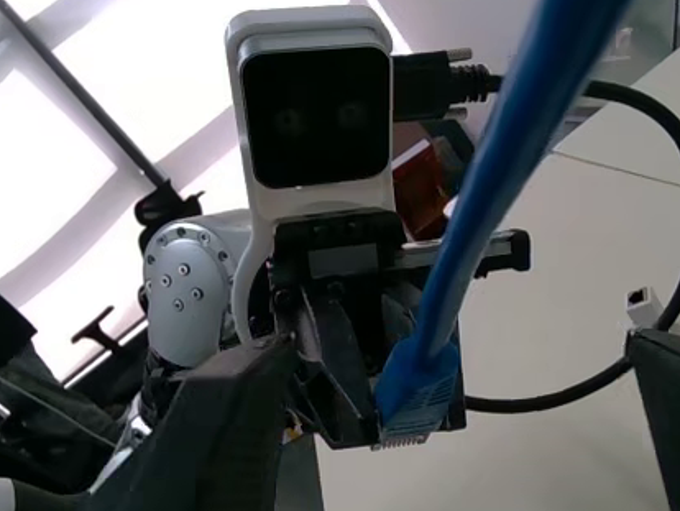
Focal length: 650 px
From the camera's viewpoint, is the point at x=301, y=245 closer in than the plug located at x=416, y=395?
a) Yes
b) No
b
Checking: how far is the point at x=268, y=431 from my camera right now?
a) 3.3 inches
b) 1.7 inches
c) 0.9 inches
a
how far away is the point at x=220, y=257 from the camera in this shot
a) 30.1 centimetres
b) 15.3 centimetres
a
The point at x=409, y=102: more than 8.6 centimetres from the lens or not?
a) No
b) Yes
b
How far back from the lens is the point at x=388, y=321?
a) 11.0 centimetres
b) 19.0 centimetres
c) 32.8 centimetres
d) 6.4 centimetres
b
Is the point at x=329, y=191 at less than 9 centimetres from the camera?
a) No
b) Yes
a
